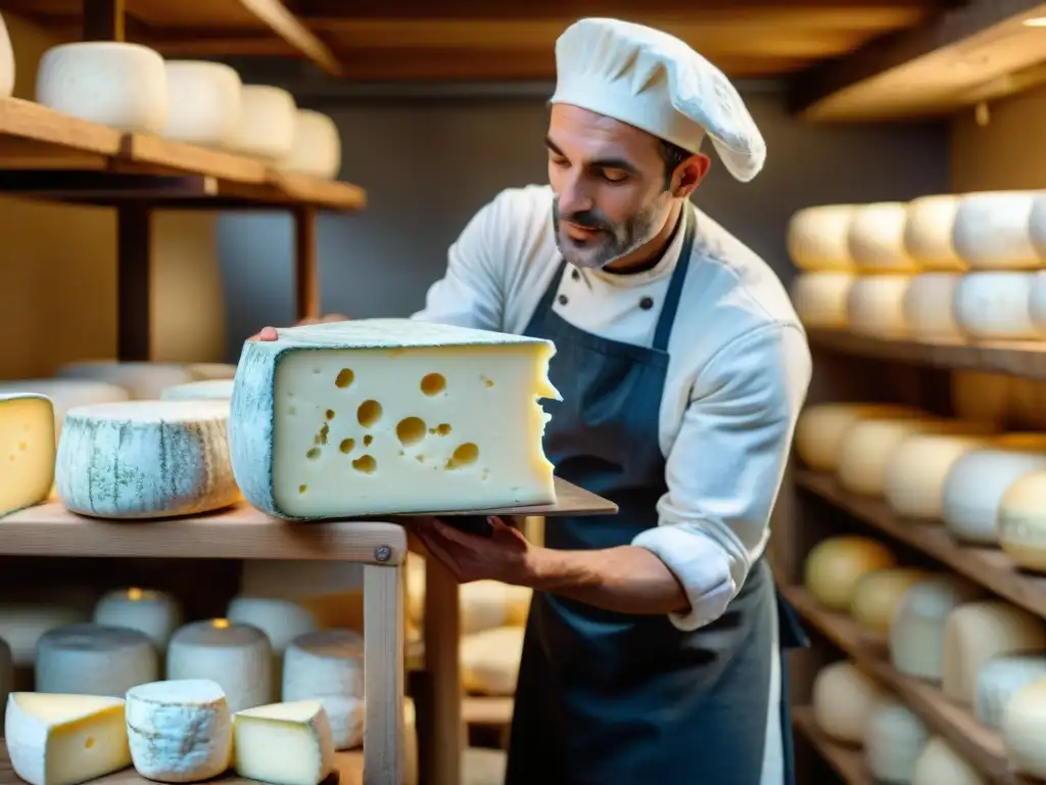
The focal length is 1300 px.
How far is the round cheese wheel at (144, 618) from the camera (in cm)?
169.0
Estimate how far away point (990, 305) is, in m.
2.475
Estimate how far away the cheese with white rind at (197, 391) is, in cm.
162.5
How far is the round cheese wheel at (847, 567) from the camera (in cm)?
338.5
